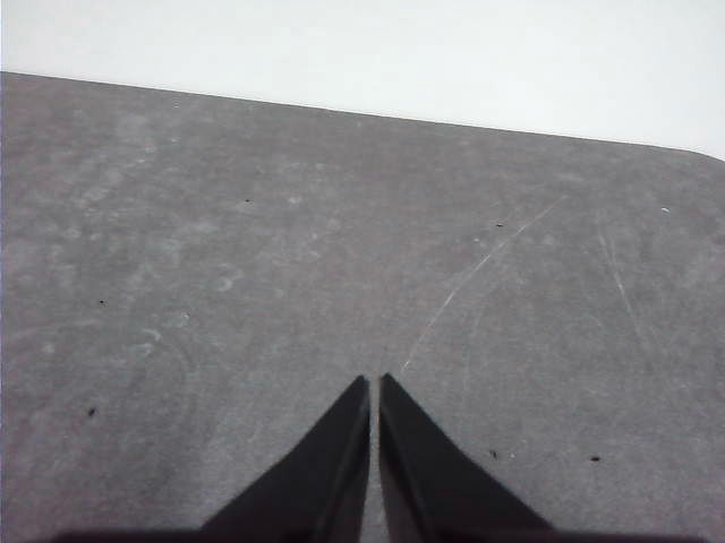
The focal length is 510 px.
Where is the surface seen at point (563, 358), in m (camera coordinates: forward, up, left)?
(0.324, -0.056, -0.121)

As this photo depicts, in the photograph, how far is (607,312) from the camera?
0.371 metres

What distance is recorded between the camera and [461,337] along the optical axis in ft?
1.075

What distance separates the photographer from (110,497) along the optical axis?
214 millimetres

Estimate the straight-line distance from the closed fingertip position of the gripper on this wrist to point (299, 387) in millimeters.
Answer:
162

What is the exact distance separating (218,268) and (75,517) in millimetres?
182

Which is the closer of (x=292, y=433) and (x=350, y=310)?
(x=292, y=433)

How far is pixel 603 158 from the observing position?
0.654m

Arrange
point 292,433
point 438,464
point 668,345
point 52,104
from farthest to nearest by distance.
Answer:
point 52,104 → point 668,345 → point 292,433 → point 438,464

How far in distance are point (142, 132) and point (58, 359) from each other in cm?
33.8

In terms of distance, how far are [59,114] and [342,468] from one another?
609mm

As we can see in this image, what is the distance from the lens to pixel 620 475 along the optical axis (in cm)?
25.6

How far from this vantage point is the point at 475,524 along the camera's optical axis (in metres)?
0.067

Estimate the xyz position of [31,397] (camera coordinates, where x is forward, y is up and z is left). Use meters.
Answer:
(0.249, -0.062, 0.165)

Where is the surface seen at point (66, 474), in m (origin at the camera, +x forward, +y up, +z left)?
(0.219, -0.088, 0.131)

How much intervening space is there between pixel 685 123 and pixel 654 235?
0.283 metres

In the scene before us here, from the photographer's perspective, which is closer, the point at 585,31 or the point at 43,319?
the point at 43,319

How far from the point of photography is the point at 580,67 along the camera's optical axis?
0.635 meters

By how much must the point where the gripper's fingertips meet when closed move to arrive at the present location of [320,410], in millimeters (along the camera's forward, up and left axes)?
(143, -43, 28)

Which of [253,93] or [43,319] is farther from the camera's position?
[253,93]

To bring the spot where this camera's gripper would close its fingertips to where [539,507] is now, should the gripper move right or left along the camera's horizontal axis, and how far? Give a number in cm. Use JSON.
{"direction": "right", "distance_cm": 7.6}

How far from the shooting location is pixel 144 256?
14.08 inches

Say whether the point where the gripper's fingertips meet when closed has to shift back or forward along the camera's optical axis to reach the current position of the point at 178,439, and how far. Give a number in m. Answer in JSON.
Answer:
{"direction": "forward", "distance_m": 0.117}

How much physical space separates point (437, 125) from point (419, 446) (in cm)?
64.3

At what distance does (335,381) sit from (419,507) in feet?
0.699

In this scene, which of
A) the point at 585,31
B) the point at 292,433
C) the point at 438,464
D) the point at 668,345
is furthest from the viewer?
the point at 585,31

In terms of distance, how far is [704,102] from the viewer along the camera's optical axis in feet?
2.147
